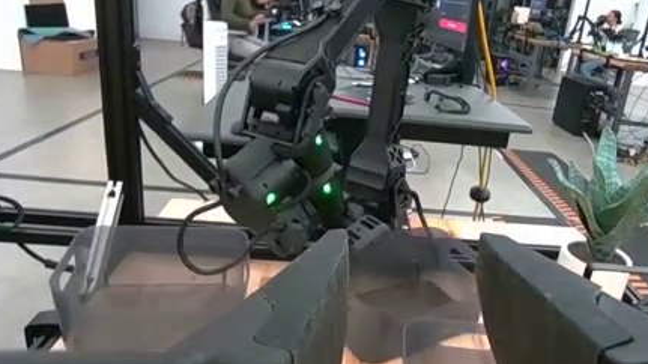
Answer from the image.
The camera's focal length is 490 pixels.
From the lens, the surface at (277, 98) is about four hundred eighty-seven millimetres away.
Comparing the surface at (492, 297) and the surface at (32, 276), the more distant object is the surface at (32, 276).
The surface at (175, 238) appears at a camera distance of seven hundred thirty-six millimetres.
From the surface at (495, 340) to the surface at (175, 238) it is six hundred ninety-two millimetres.
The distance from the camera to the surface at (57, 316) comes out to five hundred fifty-five millimetres.
